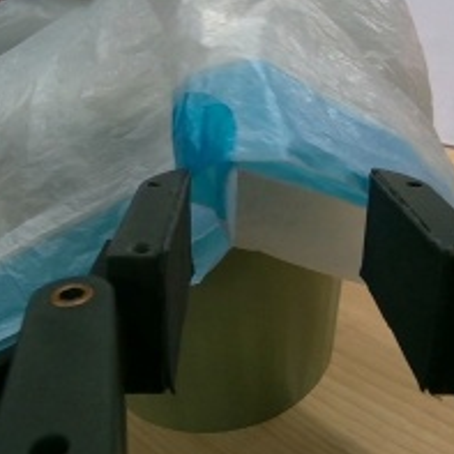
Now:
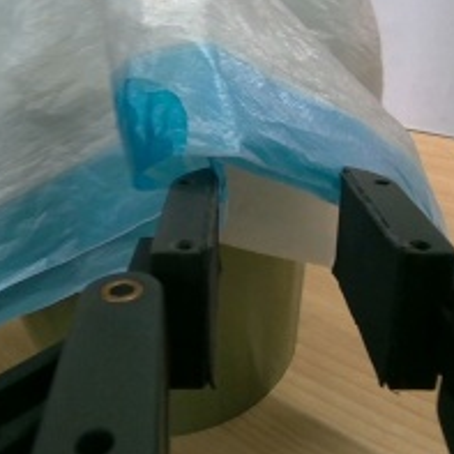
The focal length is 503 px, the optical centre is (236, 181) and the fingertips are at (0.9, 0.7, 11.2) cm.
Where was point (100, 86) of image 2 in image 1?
[166, 109]
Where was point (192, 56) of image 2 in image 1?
[245, 72]
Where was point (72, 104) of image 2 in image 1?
[148, 129]
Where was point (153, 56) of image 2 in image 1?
[210, 72]
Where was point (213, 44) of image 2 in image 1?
[265, 61]
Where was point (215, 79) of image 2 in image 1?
[265, 92]
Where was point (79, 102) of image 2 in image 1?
[154, 127]
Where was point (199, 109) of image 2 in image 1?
[248, 120]
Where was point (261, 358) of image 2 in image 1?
[296, 365]
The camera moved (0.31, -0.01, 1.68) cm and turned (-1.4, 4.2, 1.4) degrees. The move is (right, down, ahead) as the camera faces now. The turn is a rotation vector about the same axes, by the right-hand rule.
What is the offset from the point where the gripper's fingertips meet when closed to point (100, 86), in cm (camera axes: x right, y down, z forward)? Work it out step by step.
Match in image 1: (166, 109)
Lens distortion: small
With the camera's turn undone = (166, 109) rotated by (1.4, -4.2, -1.4) degrees = (126, 98)
Disparity in x = 126 - 100 = 26 px
Pixels from centre = 126 - 236 = -110 px
Depth = (focal length * move right - pixels from centre * move ahead) / disparity = (503 * 0.31 - (-110) * 1.68) / 26 = (155.93 - (-184.8)) / 26 = 340.73 / 26 = 13.1 cm
Right of the camera = (x - centre x) * depth / focal length = (100 - 236) * 13.1 / 503 = -3.5 cm
Down from the camera = (y - centre y) * depth / focal length = (86 - 181) * 13.1 / 503 = -2.5 cm
From the fingertips = (right, down, depth) - fingertips = (-3.5, -2.5, 13.1) - (0.9, 0.7, 11.2) = (-4.4, -3.2, 1.9) cm
Would the fingertips close on that exact spot? no
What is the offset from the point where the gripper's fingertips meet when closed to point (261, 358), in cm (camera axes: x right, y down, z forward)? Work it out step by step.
Match in image 1: (296, 365)
Lens distortion: small
With the camera's turn undone = (296, 365) rotated by (1.4, -4.2, -1.4) degrees = (263, 349)
Disparity in y = 349 - 358 = -9 px, too small to triangulate
Depth ~ 27.2 cm
Right of the camera = (x - centre x) * depth / focal length = (261 - 236) * 27.2 / 503 = 1.4 cm
Down from the camera = (y - centre y) * depth / focal length = (358 - 181) * 27.2 / 503 = 9.6 cm
From the fingertips = (right, down, depth) - fingertips = (1.4, 9.6, 27.2) - (0.9, 0.7, 11.2) = (0.5, 8.9, 16.0) cm
Would the fingertips close on that exact spot? no
